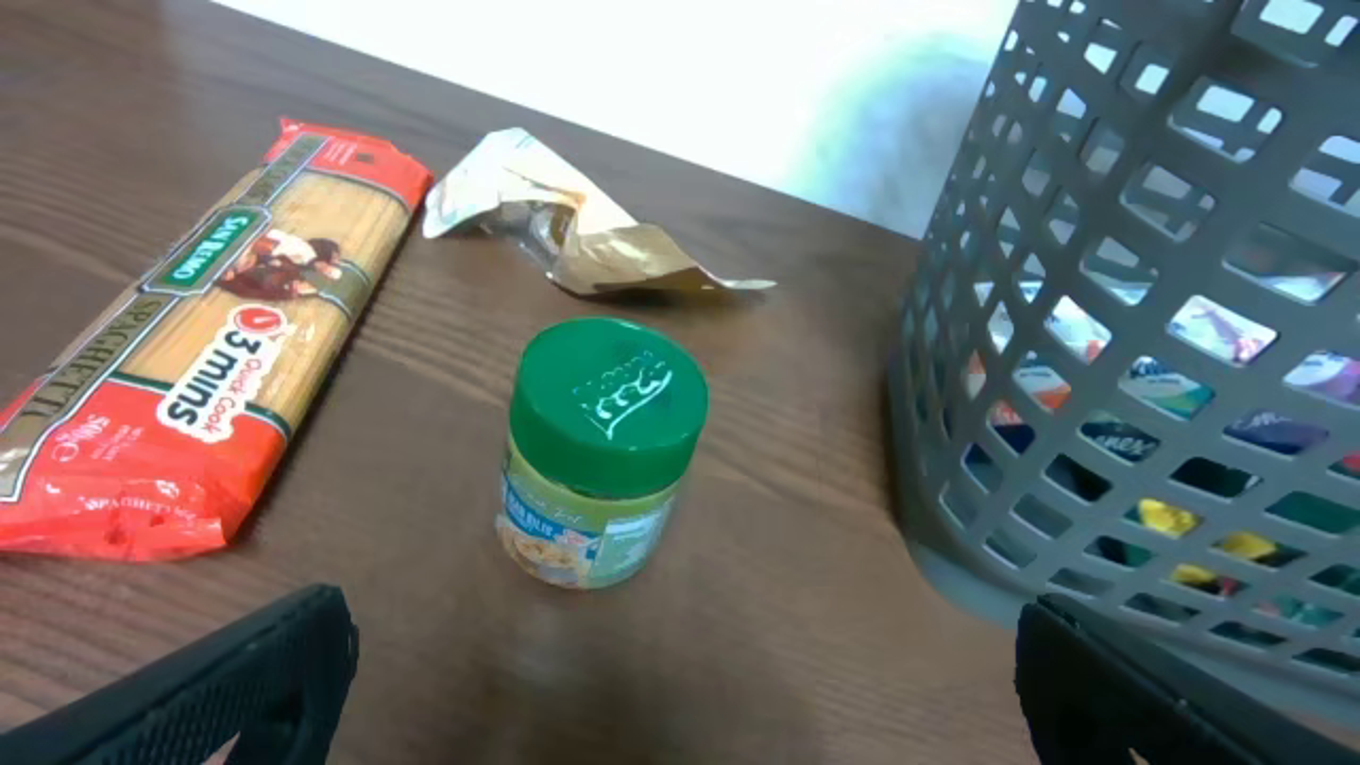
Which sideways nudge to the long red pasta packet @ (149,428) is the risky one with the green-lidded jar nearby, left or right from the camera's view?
right
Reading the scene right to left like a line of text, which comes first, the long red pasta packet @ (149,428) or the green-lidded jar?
the green-lidded jar
